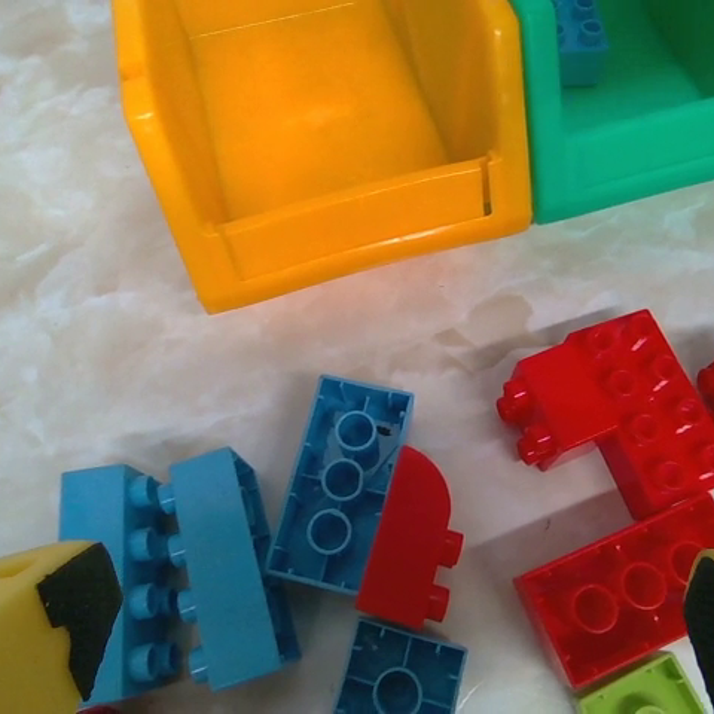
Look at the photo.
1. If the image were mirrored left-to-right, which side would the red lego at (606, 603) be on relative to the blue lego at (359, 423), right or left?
Left
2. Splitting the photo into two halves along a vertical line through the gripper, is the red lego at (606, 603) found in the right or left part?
Right
